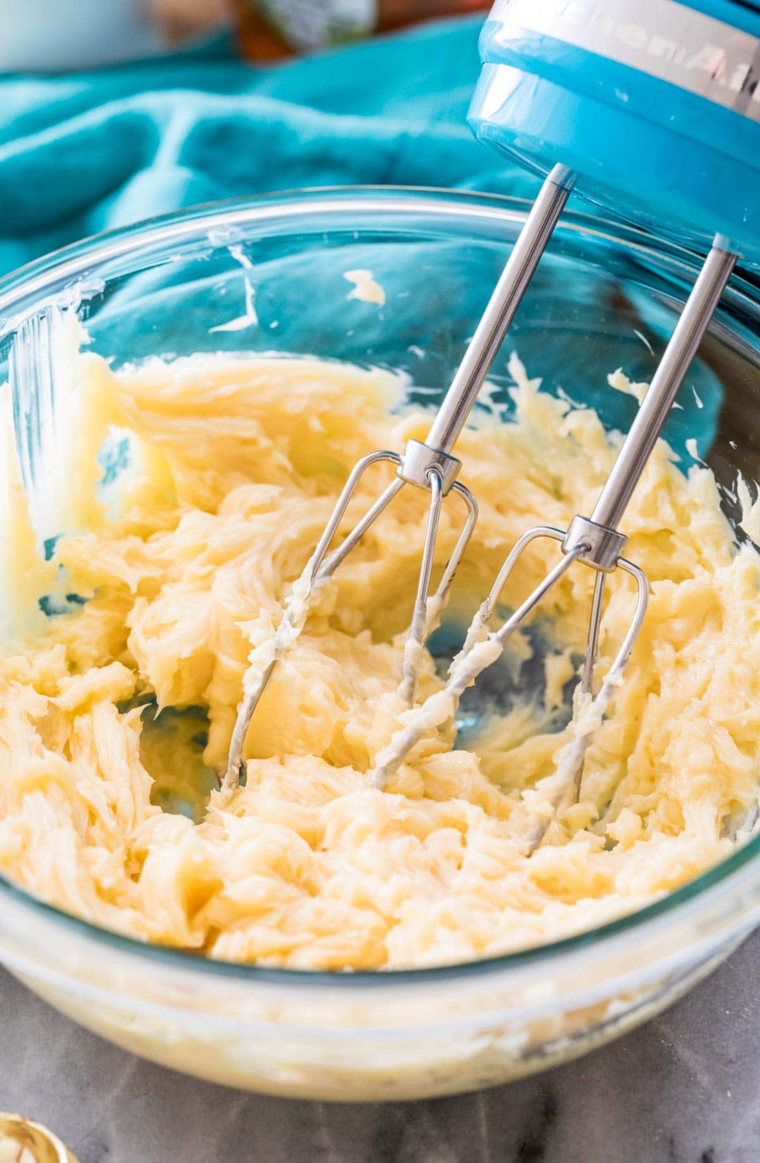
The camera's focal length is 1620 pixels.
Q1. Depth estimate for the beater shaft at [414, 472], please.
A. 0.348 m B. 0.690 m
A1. A

